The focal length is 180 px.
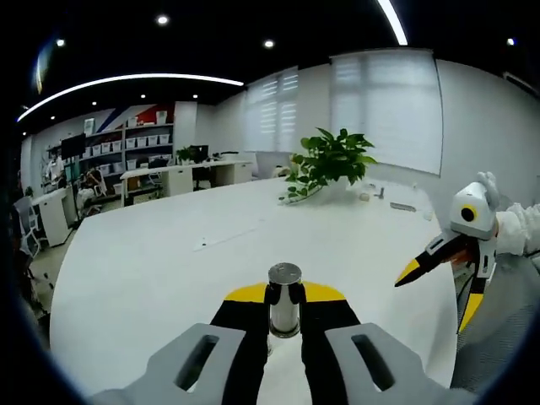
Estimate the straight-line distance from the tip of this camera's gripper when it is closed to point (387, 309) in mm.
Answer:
245

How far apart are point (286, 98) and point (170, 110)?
3.741 meters

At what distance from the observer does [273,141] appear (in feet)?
11.564

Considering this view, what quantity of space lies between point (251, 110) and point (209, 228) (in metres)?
4.230

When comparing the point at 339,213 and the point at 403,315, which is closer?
the point at 403,315

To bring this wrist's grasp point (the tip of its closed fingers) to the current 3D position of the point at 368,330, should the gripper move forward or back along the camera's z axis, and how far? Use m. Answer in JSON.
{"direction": "back", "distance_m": 0.064}

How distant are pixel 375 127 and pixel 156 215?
2.609 metres

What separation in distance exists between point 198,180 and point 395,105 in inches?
159.03

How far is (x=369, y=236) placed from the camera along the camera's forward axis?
1.631 ft

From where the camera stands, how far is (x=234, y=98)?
4393 millimetres

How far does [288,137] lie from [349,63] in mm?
1827

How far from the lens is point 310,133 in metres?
2.873

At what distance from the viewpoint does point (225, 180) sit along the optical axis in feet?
11.279

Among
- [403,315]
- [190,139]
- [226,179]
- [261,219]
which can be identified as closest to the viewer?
[403,315]

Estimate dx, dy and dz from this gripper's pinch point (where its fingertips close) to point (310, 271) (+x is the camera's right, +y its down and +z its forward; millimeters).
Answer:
(57, 76, 234)

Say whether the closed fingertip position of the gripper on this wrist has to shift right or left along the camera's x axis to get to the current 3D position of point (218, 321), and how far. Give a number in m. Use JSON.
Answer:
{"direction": "left", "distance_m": 0.032}

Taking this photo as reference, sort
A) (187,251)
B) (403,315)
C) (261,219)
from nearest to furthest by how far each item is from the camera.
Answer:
(403,315) → (187,251) → (261,219)

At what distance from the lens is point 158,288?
250mm

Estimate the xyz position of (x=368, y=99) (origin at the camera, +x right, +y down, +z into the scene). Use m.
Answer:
(1.271, -1.543, 2.032)

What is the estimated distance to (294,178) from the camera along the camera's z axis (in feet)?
2.941

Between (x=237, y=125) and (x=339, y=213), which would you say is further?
(x=237, y=125)

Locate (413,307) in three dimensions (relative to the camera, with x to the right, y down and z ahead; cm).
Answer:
(24.1, 18.4, 21.6)

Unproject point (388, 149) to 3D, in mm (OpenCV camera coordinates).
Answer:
(1459, -763, 2016)

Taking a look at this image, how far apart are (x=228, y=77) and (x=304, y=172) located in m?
4.404

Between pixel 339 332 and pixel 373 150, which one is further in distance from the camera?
pixel 373 150

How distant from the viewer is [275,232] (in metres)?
0.520

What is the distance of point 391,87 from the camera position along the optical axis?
1.724m
